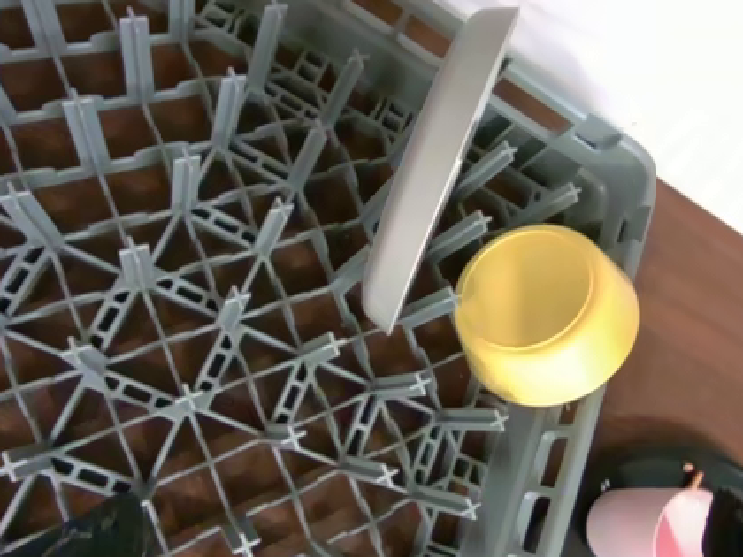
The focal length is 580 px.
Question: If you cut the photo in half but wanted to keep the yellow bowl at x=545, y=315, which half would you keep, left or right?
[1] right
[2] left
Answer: [1] right

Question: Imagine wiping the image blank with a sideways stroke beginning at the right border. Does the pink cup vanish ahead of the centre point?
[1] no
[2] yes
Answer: [2] yes

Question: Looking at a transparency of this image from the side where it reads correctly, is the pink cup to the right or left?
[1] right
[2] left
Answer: [1] right

